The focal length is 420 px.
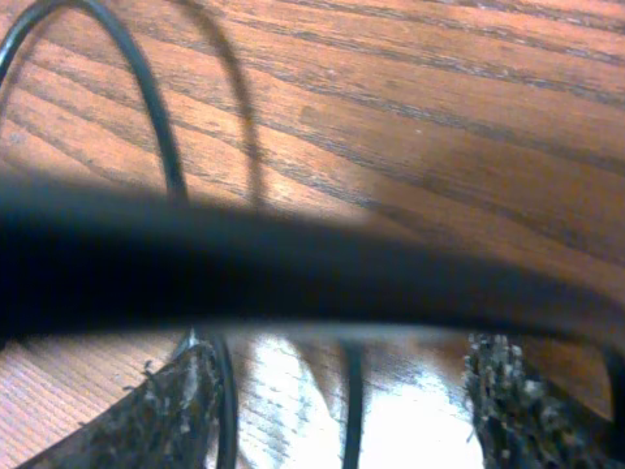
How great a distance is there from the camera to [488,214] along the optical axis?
3.55 inches

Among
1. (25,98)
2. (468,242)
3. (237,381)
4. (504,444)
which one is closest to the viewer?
(504,444)

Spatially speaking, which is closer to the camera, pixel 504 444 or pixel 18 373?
pixel 504 444

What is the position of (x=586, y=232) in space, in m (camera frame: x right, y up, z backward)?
(0.056, 0.000, -0.082)

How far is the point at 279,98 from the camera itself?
11.0cm

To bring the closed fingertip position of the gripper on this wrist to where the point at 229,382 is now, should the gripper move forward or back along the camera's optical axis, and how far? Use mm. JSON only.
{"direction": "forward", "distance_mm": 27}

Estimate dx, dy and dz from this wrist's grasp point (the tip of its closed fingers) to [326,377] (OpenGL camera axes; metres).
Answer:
(-0.002, -0.002, -0.014)

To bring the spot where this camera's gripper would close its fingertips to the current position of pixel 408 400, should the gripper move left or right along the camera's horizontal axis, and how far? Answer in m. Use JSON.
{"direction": "right", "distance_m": 0.018}

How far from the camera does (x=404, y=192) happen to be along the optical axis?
9.8cm

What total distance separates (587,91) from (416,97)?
3.5cm

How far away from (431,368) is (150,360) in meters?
0.087

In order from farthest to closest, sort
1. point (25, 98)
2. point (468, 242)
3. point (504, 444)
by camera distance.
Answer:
point (25, 98) → point (468, 242) → point (504, 444)

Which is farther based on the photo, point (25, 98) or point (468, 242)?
point (25, 98)

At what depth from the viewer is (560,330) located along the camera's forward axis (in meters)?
0.083

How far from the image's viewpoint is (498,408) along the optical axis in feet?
0.235

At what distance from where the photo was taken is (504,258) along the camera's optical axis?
0.293ft

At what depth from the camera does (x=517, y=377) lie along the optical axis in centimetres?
7.4

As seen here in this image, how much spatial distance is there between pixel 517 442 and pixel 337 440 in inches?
2.23

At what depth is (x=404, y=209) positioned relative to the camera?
0.322ft

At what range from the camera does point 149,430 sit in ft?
0.224

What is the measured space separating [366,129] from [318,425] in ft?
0.252

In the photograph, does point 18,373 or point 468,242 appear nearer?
point 468,242

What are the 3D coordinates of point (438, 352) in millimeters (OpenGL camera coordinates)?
(29, -27, -97)

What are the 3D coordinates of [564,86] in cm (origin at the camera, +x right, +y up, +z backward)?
(5.1, 3.0, -8.3)

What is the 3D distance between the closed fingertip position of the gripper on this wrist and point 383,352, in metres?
0.015

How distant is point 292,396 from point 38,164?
119 mm

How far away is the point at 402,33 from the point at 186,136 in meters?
0.066
